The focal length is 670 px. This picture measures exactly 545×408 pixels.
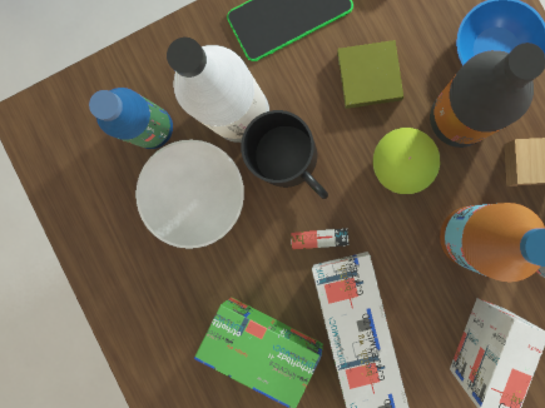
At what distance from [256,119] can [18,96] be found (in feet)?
1.128

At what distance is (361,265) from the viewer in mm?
764

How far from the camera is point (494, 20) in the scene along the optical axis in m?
0.811

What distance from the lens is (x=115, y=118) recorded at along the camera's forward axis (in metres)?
0.701

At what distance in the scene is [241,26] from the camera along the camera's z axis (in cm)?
84.4

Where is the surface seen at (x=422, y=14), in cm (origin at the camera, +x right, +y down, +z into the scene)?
(19.0, -24.0, 82.9)

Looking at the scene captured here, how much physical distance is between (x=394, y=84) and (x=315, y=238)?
0.694 feet

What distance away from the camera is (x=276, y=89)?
84.6cm

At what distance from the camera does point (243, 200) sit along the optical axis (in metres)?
0.847

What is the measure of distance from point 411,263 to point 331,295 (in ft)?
0.407

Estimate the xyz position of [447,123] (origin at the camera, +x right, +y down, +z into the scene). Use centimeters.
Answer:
(19.3, -8.9, 72.6)

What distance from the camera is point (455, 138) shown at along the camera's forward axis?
2.495ft

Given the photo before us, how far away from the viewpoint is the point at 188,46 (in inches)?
21.68

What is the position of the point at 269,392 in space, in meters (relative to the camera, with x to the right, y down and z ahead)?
(-0.003, 0.212, 0.763)

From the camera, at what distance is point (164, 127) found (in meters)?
0.820
